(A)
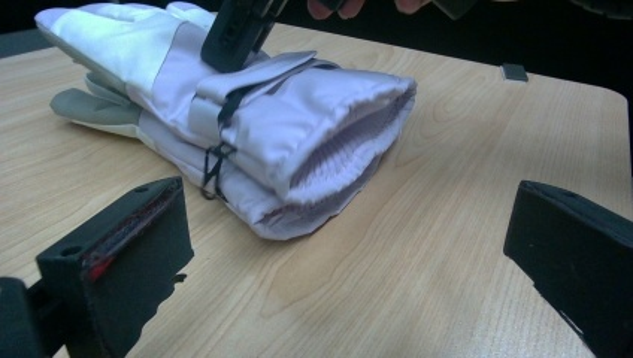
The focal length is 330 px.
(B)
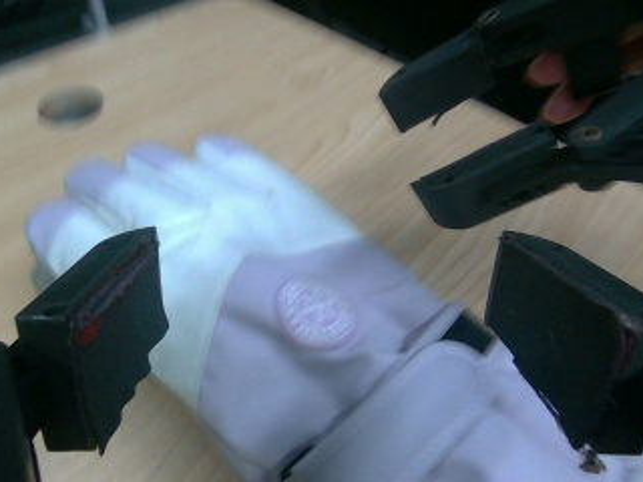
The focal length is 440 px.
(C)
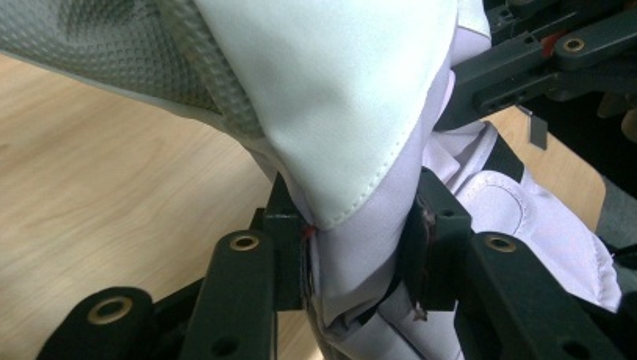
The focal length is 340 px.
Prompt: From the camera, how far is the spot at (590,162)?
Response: 15.6 inches

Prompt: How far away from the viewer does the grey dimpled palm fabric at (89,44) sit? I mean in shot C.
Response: 3.3 inches

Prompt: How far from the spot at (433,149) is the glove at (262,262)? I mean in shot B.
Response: 8.9 inches

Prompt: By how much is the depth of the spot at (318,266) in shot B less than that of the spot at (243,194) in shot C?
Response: 3.2 inches

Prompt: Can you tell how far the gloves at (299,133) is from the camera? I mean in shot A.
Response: 5.6 inches

